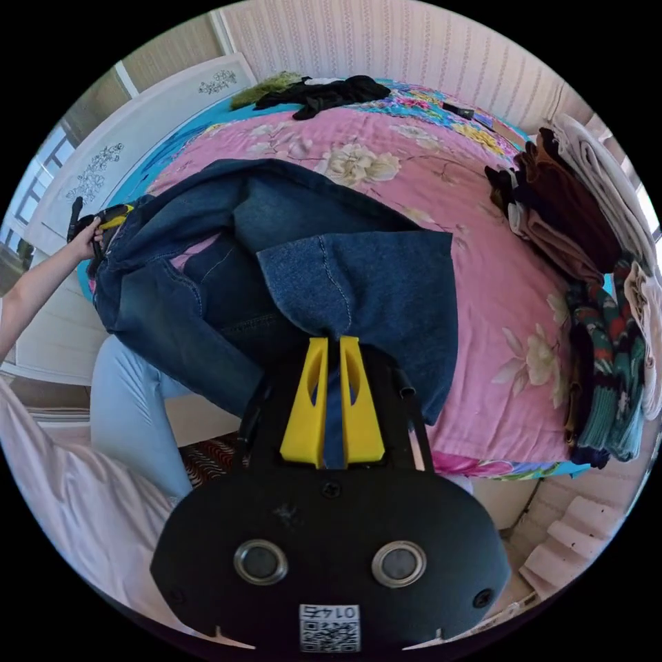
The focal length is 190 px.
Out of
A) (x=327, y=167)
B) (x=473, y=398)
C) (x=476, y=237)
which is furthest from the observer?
(x=327, y=167)

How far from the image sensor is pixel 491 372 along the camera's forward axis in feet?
0.601

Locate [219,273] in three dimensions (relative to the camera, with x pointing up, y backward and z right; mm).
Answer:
(87, -229, -153)

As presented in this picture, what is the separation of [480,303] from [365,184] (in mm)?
248

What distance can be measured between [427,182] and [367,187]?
11.3 centimetres

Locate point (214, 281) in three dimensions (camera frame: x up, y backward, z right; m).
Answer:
(0.076, -0.227, -0.159)

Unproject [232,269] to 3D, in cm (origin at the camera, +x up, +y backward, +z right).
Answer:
(9.0, -22.9, -13.3)

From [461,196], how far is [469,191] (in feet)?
0.120

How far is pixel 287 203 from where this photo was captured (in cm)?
21.2

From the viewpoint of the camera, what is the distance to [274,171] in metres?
0.206

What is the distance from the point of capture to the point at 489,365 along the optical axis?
18.4 cm

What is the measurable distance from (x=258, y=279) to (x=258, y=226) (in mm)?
70

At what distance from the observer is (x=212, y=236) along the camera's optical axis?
251 mm

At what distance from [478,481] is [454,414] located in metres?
0.179

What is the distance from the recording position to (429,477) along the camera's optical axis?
44 millimetres

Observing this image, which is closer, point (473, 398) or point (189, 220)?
point (473, 398)

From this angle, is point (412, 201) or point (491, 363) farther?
point (412, 201)

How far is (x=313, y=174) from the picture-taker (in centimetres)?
20.7

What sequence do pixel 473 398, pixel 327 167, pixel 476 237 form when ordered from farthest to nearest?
pixel 327 167 > pixel 476 237 > pixel 473 398

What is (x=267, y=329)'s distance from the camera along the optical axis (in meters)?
0.205

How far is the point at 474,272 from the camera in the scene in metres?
0.208

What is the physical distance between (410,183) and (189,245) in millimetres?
386

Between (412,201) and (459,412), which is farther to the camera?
(412,201)
